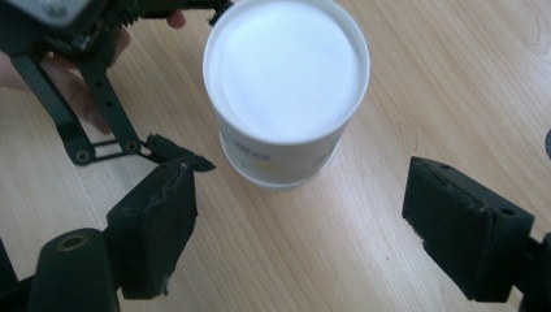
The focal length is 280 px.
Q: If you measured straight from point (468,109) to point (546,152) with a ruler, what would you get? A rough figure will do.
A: approx. 8 cm
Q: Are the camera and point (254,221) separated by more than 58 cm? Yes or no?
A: no
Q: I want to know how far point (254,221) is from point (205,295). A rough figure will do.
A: approx. 8 cm
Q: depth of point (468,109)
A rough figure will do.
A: approx. 28 cm
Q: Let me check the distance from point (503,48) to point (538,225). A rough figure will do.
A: approx. 17 cm
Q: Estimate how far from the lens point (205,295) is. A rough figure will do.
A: approx. 25 cm
